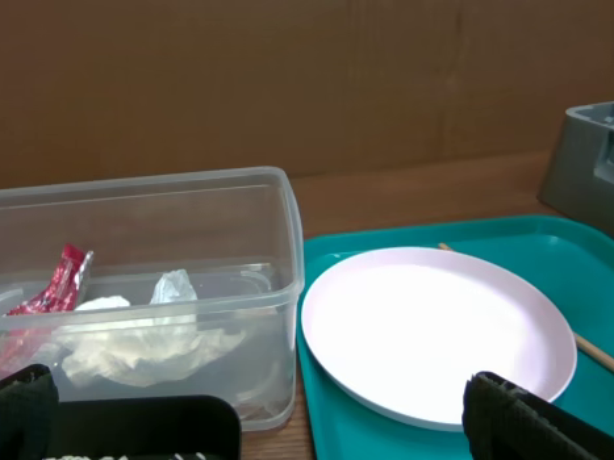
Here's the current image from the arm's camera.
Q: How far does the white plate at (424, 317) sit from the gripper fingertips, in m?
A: 0.279 m.
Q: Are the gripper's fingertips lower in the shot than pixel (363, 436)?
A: No.
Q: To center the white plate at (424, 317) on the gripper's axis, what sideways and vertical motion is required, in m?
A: Right 0.129 m / down 0.135 m.
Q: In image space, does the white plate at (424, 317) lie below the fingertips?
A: No.
